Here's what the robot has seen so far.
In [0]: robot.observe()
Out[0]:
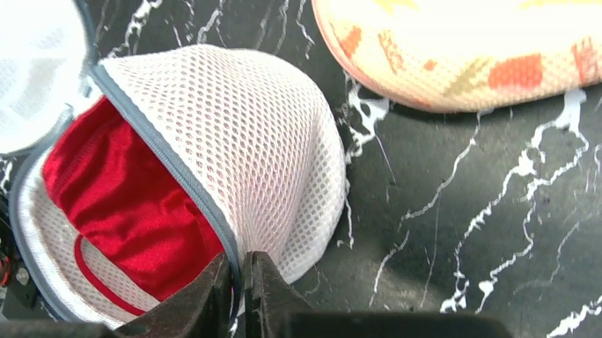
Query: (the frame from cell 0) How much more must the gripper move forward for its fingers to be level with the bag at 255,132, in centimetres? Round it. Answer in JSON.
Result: {"value_cm": 5}
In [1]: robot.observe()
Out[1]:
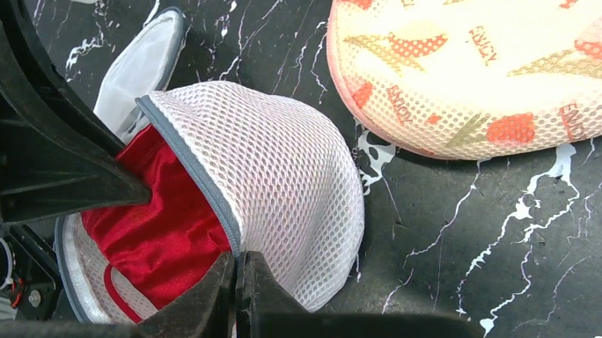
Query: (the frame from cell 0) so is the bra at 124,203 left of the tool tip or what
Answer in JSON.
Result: {"value": true}
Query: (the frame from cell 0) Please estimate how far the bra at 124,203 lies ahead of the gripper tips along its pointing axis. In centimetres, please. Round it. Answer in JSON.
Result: {"value_cm": 6}
